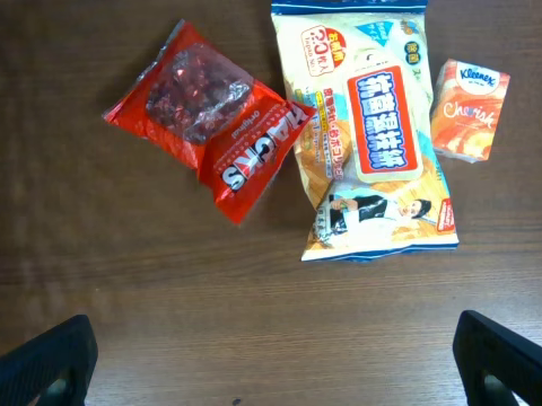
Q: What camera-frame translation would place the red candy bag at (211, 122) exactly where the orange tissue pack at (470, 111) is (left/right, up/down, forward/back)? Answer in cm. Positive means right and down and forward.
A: 21.3, -0.9, -0.4
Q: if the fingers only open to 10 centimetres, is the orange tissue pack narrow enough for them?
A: Yes
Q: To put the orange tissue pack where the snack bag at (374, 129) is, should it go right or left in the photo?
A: left
